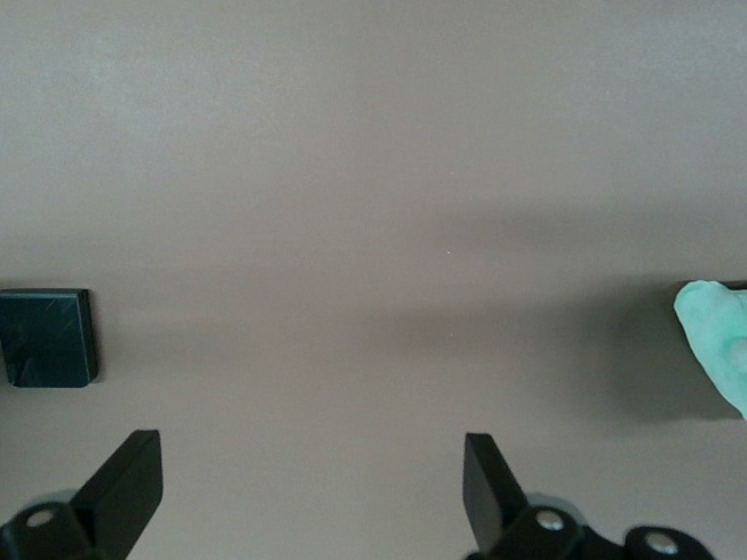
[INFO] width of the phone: 7.7 centimetres.
